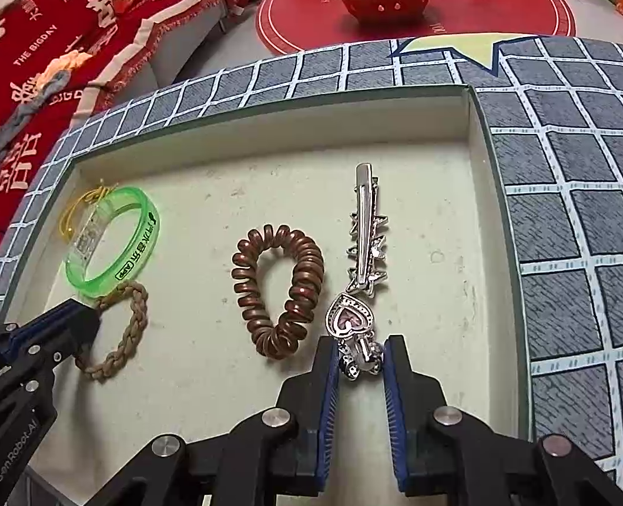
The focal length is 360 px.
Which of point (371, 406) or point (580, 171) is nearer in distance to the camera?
point (371, 406)

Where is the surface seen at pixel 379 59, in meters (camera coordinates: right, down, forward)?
(0.048, -0.149, 0.245)

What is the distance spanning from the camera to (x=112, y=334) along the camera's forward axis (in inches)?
6.89

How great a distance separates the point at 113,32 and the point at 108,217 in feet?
4.721

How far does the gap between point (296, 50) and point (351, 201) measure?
0.482m

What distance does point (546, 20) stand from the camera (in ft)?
1.410

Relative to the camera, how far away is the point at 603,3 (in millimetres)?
1185

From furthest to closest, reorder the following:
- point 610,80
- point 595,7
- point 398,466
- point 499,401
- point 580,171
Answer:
point 595,7 → point 610,80 → point 580,171 → point 499,401 → point 398,466

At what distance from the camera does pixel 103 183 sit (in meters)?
0.251

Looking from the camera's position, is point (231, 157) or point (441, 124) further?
point (231, 157)

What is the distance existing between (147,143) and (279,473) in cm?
21.9

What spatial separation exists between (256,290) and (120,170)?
6.63 inches

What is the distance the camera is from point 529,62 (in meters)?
0.201

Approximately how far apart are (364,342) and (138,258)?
5.32 inches

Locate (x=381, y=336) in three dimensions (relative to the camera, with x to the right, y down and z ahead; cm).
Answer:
(2.7, 3.2, 13.5)

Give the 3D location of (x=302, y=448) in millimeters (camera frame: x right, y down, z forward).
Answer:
(-3, 42, 70)

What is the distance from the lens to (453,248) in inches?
5.74

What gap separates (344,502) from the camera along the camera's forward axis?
107 millimetres

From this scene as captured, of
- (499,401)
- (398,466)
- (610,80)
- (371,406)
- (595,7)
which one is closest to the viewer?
(398,466)

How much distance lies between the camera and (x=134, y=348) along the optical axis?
0.546ft

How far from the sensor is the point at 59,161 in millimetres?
341

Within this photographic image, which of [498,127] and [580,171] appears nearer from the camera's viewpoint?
[580,171]

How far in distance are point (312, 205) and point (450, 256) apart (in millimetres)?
72
